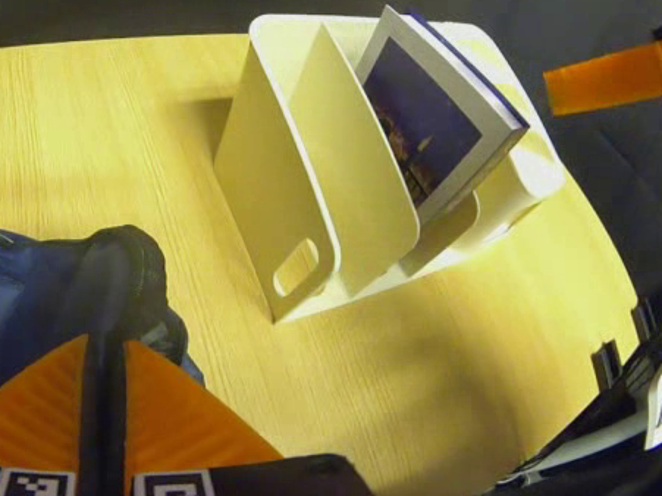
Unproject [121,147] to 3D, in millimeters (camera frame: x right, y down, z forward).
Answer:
(-228, -125, 464)

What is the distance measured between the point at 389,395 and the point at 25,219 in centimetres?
42.4

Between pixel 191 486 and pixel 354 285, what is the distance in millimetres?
406

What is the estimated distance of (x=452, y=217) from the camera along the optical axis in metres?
0.457

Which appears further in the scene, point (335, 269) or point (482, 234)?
point (482, 234)

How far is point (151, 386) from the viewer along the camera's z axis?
4.48 inches

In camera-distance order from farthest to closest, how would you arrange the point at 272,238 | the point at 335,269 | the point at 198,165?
the point at 198,165 > the point at 272,238 > the point at 335,269

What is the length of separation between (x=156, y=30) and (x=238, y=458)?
24.29 inches

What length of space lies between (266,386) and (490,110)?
313mm

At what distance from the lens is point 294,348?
447 mm

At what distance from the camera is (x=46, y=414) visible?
8.9 centimetres

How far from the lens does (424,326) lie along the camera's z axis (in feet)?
1.729

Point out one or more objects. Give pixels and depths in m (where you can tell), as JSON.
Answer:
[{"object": "book", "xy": [433, 112], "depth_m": 0.371}, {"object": "bookshelf", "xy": [310, 165]}]

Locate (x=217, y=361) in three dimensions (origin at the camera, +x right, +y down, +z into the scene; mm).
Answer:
(-92, 117, 408)

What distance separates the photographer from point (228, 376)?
0.407 m

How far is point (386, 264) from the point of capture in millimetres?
431

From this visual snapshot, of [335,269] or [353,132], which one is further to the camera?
[353,132]

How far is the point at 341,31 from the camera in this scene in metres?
0.438
